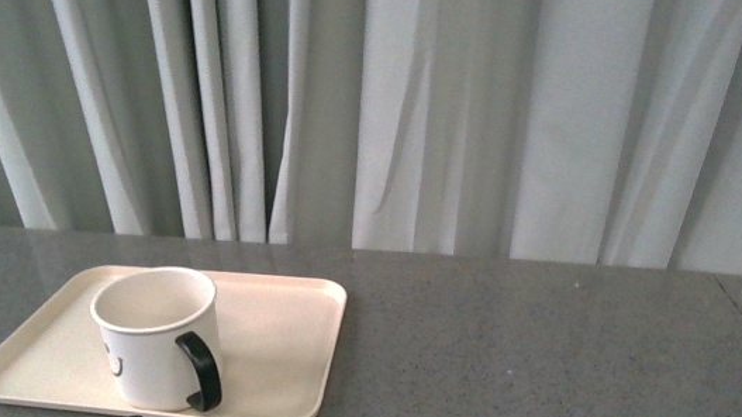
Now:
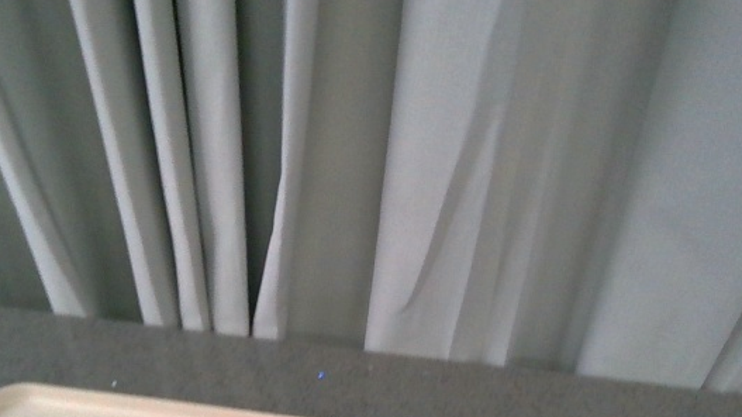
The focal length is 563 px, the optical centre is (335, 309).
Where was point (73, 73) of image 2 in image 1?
[142, 47]
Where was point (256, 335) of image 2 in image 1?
[271, 241]
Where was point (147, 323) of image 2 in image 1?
[188, 237]
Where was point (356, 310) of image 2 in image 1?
[345, 218]
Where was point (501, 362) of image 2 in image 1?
[452, 251]
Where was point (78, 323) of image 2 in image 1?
[138, 238]
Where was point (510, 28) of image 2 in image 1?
[430, 0]
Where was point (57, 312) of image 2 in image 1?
[120, 232]
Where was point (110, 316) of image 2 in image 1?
[159, 235]
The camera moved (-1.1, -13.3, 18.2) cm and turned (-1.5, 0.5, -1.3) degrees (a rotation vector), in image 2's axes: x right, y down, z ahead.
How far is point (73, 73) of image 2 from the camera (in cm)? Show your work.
Same point in image 1: (142, 47)
Lens distortion: small
Corrected for the turn = (142, 47) rotated by (1.5, -0.5, 1.3) degrees = (140, 24)
Disparity in x = 140 - 73 = 67 px
Pixels from centre = 140 - 335 = -195 px
Depth = (focal length · move right - pixels from centre · move ahead) / disparity = (563 · (-1.1) - (-195) · 18.2) / 67 = (-619.3 - (-3549)) / 67 = 2929.7 / 67 = 43.7 cm
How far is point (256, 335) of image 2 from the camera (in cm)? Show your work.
Same point in image 1: (271, 241)
Lens distortion: small
Corrected for the turn = (271, 241) rotated by (1.5, -0.5, 1.3) degrees = (268, 224)
Disparity in y = 224 - 335 = -111 px
Pixels from centre = 224 - 309 = -85 px
Depth = (focal length · move down - pixels from centre · move ahead) / disparity = (563 · (-13.3) - (-85) · 18.2) / (-111) = (-7487.9 - (-1547)) / (-111) = -5940.9 / (-111) = 53.5 cm
